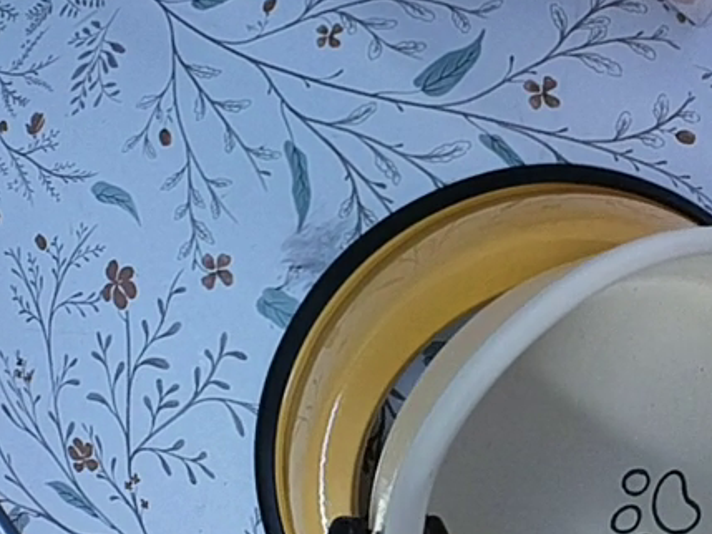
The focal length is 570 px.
<question>Camera distance of the point at (138,123)?</question>
<answer>The camera is separated from the point at (138,123) by 228 millimeters.</answer>
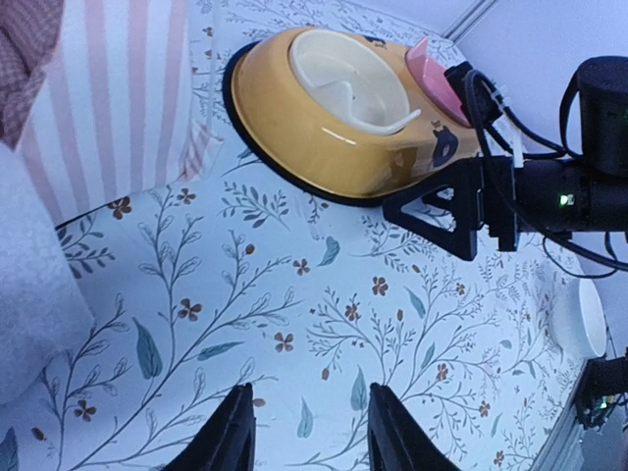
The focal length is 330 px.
<question>Camera distance of the point at (288,355)?</question>
<answer>The camera is separated from the point at (288,355) by 202 millimeters.</answer>
